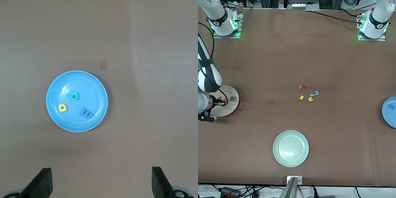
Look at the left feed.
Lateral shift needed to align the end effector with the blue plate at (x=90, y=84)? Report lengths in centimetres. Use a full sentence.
Measured left/right from the fingertips, the blue plate at (x=90, y=84) sits 7 cm left.
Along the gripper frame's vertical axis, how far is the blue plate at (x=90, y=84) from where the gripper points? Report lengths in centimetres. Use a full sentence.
Viewed through the wrist-mounted camera, the blue plate at (x=90, y=84) is displaced vertically from the gripper's boresight by 10 cm up.
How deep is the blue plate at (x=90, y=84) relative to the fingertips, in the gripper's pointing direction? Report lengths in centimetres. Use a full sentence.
Only counting the approach direction, the blue plate at (x=90, y=84) is forward of the fingertip plane by 40 cm.
